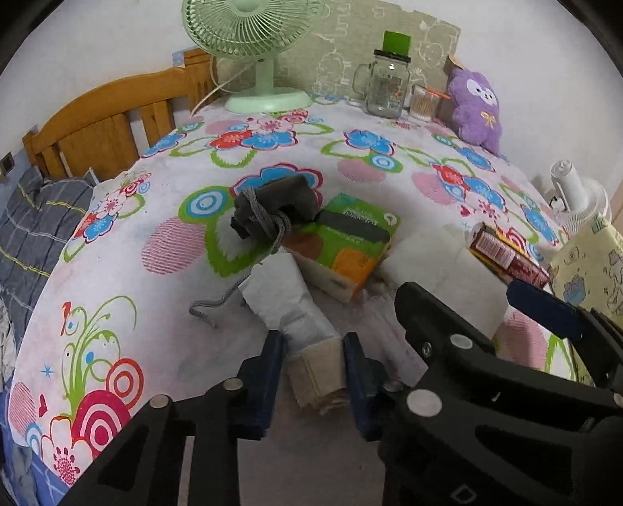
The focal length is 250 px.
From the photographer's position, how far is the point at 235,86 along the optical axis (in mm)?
489

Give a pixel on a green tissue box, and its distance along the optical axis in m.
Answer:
(348, 243), 0.144 m

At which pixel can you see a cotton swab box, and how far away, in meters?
(422, 102), 0.433 meters

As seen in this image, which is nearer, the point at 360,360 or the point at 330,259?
the point at 360,360

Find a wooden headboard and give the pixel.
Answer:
(107, 118)

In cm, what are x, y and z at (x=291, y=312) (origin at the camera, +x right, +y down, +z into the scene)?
(-1.0, 2.9, 11.8)

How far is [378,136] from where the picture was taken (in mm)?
337

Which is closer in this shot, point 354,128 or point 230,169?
point 230,169

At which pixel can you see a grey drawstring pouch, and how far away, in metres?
(268,210), 0.148 metres

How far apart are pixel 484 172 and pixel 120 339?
0.489 meters

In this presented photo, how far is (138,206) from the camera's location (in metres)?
0.199

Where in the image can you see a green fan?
(255, 38)

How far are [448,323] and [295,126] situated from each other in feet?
1.150

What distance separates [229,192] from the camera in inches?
8.40

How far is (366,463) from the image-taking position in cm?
8.5

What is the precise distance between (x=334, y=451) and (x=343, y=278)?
9.0cm

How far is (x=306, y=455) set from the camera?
8.8 cm

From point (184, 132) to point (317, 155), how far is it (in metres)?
0.232

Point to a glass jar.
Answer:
(386, 86)

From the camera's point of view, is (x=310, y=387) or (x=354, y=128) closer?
(x=310, y=387)

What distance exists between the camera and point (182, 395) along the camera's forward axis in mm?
101

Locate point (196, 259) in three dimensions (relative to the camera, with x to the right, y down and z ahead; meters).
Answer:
(-0.081, 0.004, 0.161)

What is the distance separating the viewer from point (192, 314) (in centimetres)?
13.4
